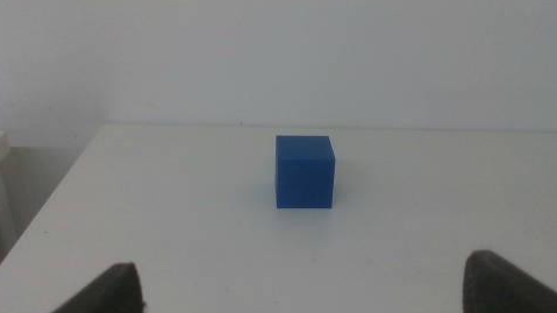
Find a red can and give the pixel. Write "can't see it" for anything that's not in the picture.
can't see it
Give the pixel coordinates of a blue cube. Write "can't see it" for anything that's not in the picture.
(305, 170)
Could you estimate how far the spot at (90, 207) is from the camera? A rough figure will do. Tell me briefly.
0.49 metres, roughly.
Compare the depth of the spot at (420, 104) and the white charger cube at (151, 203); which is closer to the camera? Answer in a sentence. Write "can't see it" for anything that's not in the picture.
can't see it
